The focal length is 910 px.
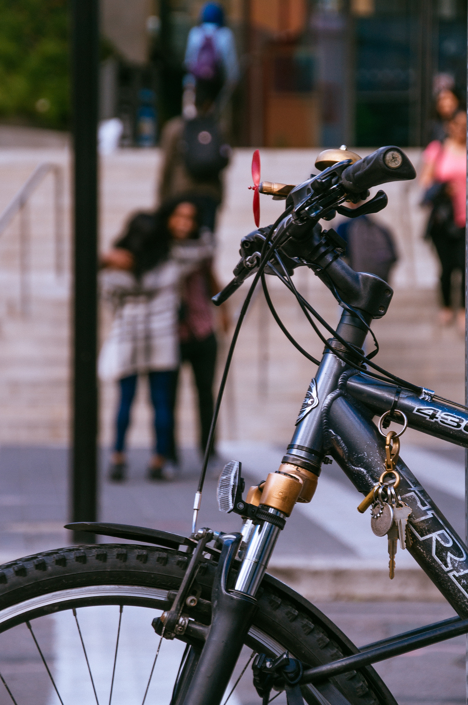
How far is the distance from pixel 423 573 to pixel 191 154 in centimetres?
510

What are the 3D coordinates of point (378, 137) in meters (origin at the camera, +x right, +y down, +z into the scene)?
(3.34, -4.99, 21.06)

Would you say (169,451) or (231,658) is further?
(169,451)

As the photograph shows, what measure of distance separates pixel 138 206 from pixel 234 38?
27.7 feet

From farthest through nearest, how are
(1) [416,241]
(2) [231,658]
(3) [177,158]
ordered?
(1) [416,241], (3) [177,158], (2) [231,658]

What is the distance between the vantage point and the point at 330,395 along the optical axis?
168 cm

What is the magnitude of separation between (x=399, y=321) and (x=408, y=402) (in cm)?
846

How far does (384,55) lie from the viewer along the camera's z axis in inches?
829

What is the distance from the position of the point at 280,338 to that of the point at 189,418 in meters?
1.55

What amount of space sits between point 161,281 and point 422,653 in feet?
11.8

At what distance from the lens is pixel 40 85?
22000mm

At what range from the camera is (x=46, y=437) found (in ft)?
26.9

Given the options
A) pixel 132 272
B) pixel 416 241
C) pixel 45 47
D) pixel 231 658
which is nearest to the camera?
pixel 231 658

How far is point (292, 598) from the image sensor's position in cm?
162

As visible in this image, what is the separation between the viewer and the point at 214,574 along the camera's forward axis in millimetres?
1588

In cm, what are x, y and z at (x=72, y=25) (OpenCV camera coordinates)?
(-84, -170, 471)

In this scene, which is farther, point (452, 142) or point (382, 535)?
point (452, 142)

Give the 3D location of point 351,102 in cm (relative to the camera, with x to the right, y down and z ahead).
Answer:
(270, -573, 2081)

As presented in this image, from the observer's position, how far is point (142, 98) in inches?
731

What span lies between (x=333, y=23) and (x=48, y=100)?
23.0 feet

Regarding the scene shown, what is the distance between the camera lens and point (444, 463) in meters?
7.18

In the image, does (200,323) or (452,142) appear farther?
(452,142)

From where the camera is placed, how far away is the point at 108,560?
158 centimetres
